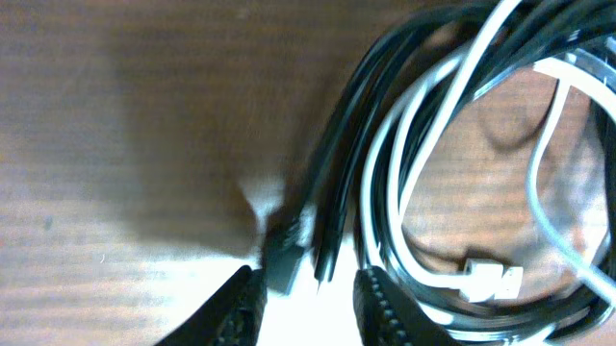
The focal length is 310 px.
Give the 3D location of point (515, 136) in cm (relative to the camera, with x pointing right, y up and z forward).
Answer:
(7.0, 1.2, 10.6)

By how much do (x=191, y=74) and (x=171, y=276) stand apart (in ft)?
0.212

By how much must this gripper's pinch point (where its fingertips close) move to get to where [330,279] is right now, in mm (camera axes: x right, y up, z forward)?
(8, -5, 17)

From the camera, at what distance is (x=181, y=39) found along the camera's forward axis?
3.09 inches

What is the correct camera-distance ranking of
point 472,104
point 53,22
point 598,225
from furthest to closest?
point 598,225 → point 472,104 → point 53,22

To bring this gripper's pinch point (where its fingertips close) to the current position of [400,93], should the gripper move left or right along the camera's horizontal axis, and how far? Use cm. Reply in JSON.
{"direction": "right", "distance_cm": 2.8}

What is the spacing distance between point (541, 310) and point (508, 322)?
1.8cm

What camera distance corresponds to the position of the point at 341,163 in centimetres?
9.8

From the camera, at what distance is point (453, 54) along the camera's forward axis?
90 mm

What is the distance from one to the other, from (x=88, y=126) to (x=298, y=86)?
57mm

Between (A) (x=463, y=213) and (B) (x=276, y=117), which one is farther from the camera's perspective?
(A) (x=463, y=213)

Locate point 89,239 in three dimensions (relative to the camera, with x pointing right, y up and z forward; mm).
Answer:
(-66, -20, 93)

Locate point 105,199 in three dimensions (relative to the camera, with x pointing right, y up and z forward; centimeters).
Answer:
(-5.9, -0.8, 8.9)

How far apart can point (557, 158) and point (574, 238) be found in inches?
1.65

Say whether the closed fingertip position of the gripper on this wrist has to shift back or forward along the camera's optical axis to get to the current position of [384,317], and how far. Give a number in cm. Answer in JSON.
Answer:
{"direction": "back", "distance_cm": 2.5}

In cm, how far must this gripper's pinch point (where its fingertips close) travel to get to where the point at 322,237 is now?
1.7

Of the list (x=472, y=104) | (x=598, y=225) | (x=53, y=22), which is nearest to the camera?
(x=53, y=22)

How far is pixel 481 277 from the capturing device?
12.5 centimetres

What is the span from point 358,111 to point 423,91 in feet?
0.066

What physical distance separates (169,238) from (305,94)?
61mm

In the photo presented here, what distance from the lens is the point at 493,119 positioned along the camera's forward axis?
10.2cm

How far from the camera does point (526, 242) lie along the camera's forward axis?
4.92 inches

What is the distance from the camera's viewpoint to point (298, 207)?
3.98 inches

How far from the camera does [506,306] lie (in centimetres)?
13.4

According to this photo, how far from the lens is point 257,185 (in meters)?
0.096

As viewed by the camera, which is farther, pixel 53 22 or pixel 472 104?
pixel 472 104

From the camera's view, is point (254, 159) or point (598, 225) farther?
point (598, 225)
